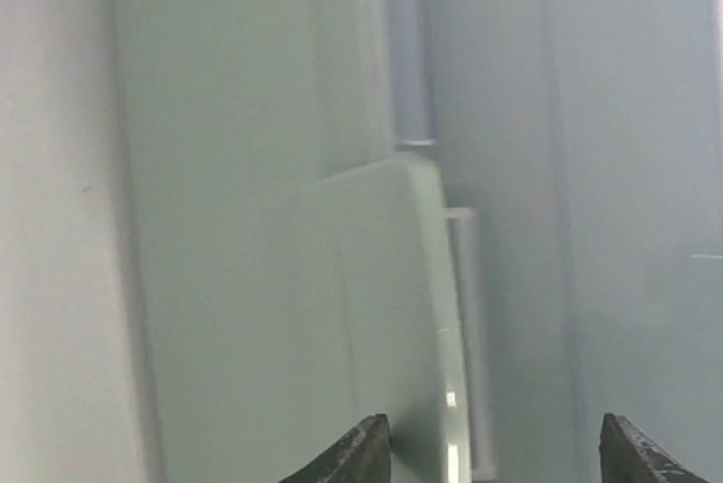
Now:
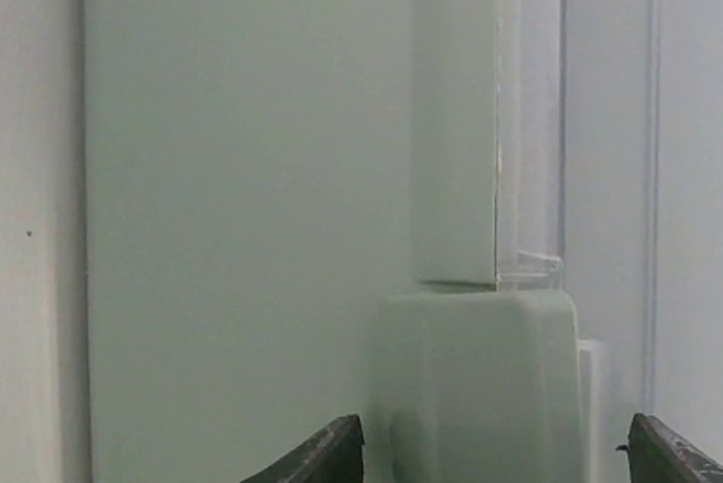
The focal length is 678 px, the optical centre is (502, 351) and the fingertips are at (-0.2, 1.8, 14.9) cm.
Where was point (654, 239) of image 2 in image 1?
[557, 143]
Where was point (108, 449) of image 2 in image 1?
[168, 383]
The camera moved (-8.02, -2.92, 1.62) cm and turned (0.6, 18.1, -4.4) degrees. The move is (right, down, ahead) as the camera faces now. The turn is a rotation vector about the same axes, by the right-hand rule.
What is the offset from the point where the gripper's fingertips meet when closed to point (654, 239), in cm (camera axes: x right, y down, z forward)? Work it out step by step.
Same point in image 1: (557, 143)
Lens distortion: small
Corrected for the turn = (557, 143) rotated by (-0.6, -18.1, 4.4) degrees = (356, 143)
Disparity in x = 356 - 654 = -298 px
Pixels from centre = 356 - 502 = -146 px
Depth = (focal length * move right - pixels from centre * move ahead) / disparity = (678 * (-8.02) - (-146) * 1.62) / (-298) = (-5437.56 - (-236.52)) / (-298) = -5201.04 / (-298) = 17.5 cm
Right of the camera = (x - centre x) * depth / focal length = (654 - 502) * 17.5 / 678 = 3.9 cm
Down from the camera = (y - centre y) * depth / focal length = (239 - 351) * 17.5 / 678 = -2.9 cm
From the fingertips = (right, down, depth) - fingertips = (3.9, -2.9, 17.5) - (-0.2, 1.8, 14.9) = (4.1, -4.7, 2.6) cm
Between the fingers? no
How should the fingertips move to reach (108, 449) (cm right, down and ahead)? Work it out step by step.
Same point in image 1: (168, 383)
Lens distortion: small
Corrected for the turn = (168, 383) rotated by (-0.6, -18.1, 4.4) degrees = (-163, 357)
Disparity in x = -163 - 108 = -271 px
Pixels from centre = -163 - 502 = -665 px
Depth = (focal length * move right - pixels from centre * move ahead) / disparity = (678 * (-8.02) - (-665) * 1.62) / (-271) = (-5437.56 - (-1077.3)) / (-271) = -4360.26 / (-271) = 16.1 cm
Right of the camera = (x - centre x) * depth / focal length = (108 - 502) * 16.1 / 678 = -9.4 cm
Down from the camera = (y - centre y) * depth / focal length = (449 - 351) * 16.1 / 678 = 2.3 cm
From the fingertips = (right, down, depth) - fingertips = (-9.4, 2.3, 16.1) - (-0.2, 1.8, 14.9) = (-9.2, 0.5, 1.2) cm
Between the fingers? no
